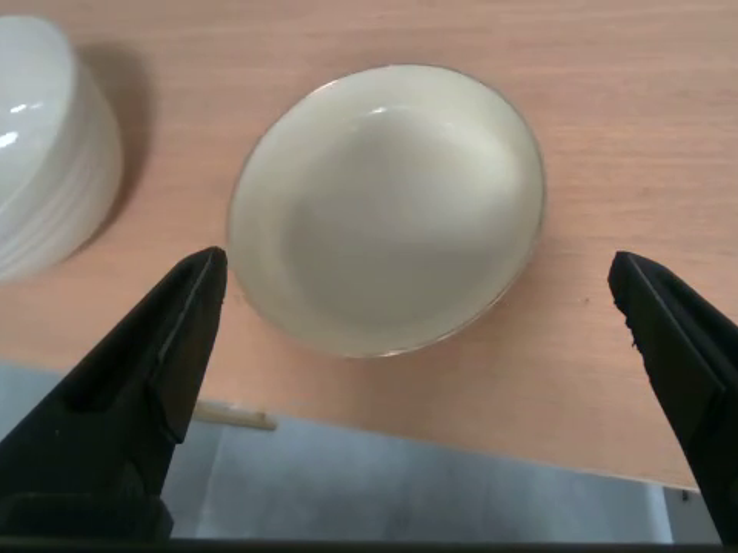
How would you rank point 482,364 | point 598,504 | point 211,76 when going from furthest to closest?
point 598,504
point 211,76
point 482,364

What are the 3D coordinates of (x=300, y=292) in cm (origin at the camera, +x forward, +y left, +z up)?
(23.7, 3.2, -0.7)

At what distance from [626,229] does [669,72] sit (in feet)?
0.258

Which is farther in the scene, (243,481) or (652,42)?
(243,481)

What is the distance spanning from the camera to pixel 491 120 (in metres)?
0.231

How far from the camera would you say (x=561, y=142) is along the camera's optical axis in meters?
0.230

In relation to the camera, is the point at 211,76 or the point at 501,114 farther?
the point at 211,76

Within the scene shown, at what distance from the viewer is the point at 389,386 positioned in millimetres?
221

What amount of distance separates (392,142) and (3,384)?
2.157 feet

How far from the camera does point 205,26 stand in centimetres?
33.2

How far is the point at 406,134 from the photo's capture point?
9.93 inches

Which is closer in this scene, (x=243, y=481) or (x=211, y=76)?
(x=211, y=76)

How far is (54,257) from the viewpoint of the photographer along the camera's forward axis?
0.270m

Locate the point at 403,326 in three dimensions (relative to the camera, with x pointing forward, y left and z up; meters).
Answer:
(0.219, -0.015, -0.022)

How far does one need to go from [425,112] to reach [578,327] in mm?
126

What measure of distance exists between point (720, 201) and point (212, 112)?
0.271 meters

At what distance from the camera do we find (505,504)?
84.0 centimetres

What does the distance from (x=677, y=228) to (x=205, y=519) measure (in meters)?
1.036

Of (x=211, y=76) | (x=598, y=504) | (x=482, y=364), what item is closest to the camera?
(x=482, y=364)

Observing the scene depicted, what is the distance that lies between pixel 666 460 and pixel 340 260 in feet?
0.518

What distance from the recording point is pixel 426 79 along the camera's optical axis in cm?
24.2

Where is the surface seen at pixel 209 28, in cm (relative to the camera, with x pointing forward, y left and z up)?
(33.0, 10.4, 16.2)

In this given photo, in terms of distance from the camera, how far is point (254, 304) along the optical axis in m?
0.223
